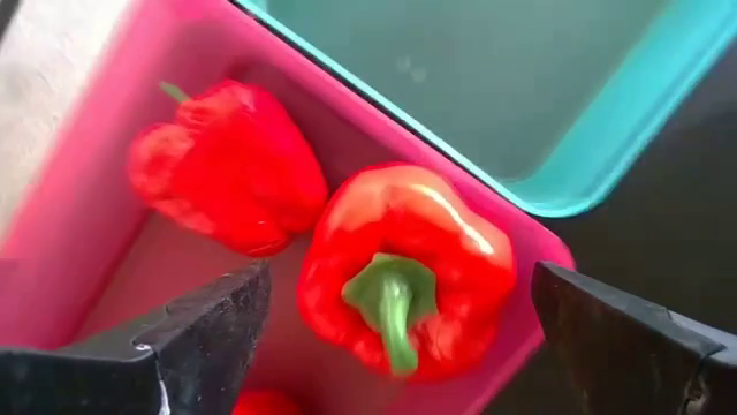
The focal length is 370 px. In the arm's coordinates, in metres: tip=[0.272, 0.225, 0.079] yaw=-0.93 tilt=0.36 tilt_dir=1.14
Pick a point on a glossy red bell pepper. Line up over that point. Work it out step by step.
Glossy red bell pepper: pixel (403, 271)
Where the gripper would land: (406, 277)
Gap right in the image ≈ -0.001 m
Gap up in the image ≈ 0.002 m
Image right, in the arm's axes = (cos(yaw), sin(yaw)) = (cos(-0.93), sin(-0.93)) = (0.598, -0.802)
Image up, in the arm's axes = (-sin(yaw), cos(yaw)) = (0.802, 0.598)
Move = gap right * image right + gap up * image up = -0.001 * (0.598, -0.802) + 0.002 * (0.802, 0.598) = (0.001, 0.002) m
New position = tip + move = (0.272, 0.225) + (0.001, 0.002) = (0.273, 0.227) m
Distance to move = sqrt(0.001^2 + 0.002^2) = 0.002 m
Lined up before the move (within 0.02 m)? 0.002 < 0.02, so yes
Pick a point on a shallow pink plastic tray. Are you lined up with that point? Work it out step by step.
Shallow pink plastic tray: pixel (69, 173)
Where the gripper would land: (406, 277)
Gap right in the image ≈ -0.151 m
Gap up in the image ≈ 0.034 m
Image right, in the arm's axes = (cos(yaw), sin(yaw)) = (cos(-0.93), sin(-0.93)) = (0.598, -0.802)
Image up, in the arm's axes = (-sin(yaw), cos(yaw)) = (0.802, 0.598)
Move = gap right * image right + gap up * image up = -0.151 * (0.598, -0.802) + 0.034 * (0.802, 0.598) = (-0.063, 0.141) m
New position = tip + move = (0.272, 0.225) + (-0.063, 0.141) = (0.209, 0.366) m
Distance to move = sqrt((-0.063)^2 + 0.141^2) = 0.154 m
Lined up (within 0.02 m)? 0.154 >= 0.02, so no
